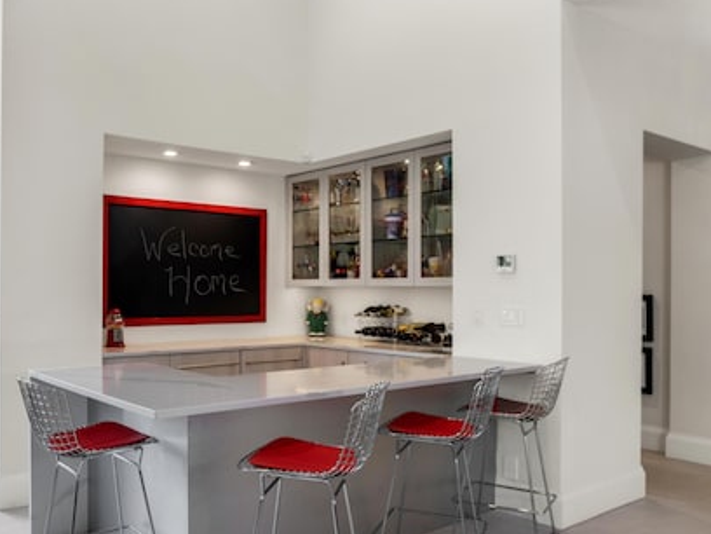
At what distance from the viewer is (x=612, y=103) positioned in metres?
4.23

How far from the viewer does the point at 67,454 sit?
2466 mm

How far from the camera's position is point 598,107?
4.11 metres

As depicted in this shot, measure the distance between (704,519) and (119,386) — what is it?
335 cm

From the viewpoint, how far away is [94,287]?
4.27 meters

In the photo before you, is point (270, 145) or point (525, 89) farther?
point (270, 145)

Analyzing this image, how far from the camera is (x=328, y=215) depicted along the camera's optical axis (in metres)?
5.61

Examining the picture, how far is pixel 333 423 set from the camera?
3197 millimetres

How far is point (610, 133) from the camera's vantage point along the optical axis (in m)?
4.20

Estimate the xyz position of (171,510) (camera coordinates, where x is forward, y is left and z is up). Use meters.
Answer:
(2.71, 0.77, -1.02)

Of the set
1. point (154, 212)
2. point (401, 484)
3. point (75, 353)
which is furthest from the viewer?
point (154, 212)

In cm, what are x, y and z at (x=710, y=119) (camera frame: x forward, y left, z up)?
(518, -253, 105)

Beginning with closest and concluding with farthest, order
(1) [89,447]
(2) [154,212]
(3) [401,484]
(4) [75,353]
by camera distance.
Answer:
(1) [89,447]
(3) [401,484]
(4) [75,353]
(2) [154,212]

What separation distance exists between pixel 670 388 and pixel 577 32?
3.01 m

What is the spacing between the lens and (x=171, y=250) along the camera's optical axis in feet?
17.2

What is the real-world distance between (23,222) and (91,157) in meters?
0.62

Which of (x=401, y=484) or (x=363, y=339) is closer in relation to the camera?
(x=401, y=484)

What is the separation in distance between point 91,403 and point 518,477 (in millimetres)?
2429

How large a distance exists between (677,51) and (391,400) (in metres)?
3.14

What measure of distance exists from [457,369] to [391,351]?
1.13 metres

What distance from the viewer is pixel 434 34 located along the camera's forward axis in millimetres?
4578

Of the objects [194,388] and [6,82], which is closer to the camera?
[194,388]

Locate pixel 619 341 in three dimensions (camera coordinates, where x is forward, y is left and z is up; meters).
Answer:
(4.25, -1.59, -0.46)
